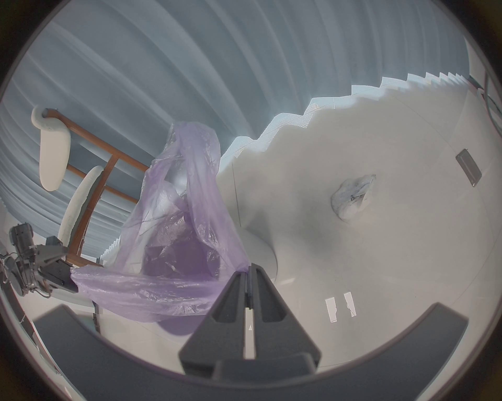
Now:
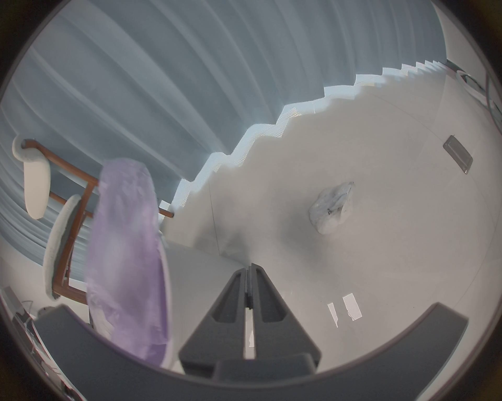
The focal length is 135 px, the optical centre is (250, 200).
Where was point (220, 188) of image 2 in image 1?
[245, 170]
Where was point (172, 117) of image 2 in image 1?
[203, 98]
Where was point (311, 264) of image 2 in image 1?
[330, 246]
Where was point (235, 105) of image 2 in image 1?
[265, 92]
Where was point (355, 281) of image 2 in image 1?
[367, 265]
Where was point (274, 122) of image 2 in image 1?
[301, 113]
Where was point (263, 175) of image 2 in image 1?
[288, 161]
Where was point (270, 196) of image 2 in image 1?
[295, 181]
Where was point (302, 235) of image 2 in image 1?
[323, 219]
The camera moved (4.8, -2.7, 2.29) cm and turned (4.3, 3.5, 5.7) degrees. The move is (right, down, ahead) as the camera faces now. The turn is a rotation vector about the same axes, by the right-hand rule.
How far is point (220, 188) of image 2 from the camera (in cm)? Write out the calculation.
Same point in image 1: (245, 170)
Lens distortion: small
With the camera's turn undone = (245, 170) rotated by (-4.3, -3.5, -5.7) degrees = (234, 181)
Shift in x = 234 − 220 = 14 px
Pixels from centre = 234 − 250 = -16 px
Depth = (focal length × move right − pixels from centre × move ahead) / shift = (135 × 4.8 − (-16) × 2.29) / 14 = (648 − (-36.64)) / 14 = 684.64 / 14 = 48.9 cm
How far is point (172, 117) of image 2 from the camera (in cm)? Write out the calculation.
Same point in image 1: (203, 98)
Lens distortion: too large to triangulate
Depth by eye ≈ 40.5 cm
